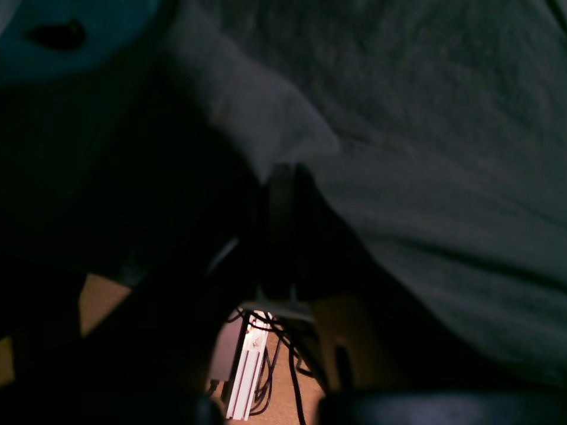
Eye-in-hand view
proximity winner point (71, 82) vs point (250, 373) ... point (71, 82)
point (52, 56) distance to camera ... 12.5 cm
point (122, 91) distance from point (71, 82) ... 1.9 cm
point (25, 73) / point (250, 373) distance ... 88.3 cm
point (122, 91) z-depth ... 12.5 cm
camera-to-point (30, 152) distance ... 12.0 cm
